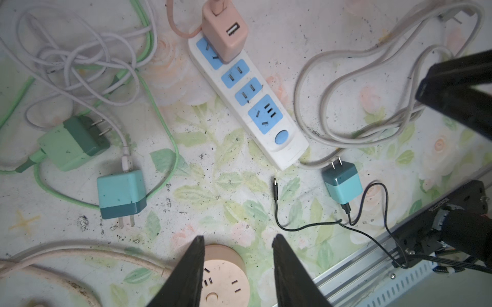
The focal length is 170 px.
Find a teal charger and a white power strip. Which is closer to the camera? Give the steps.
Teal charger: at (340, 175), depth: about 24.3 cm
White power strip: at (236, 80), depth: about 20.1 cm
Compare the depths: 20.1 < 24.3
Closer: white power strip
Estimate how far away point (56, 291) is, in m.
0.213
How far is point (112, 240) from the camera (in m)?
0.220
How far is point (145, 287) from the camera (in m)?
0.233
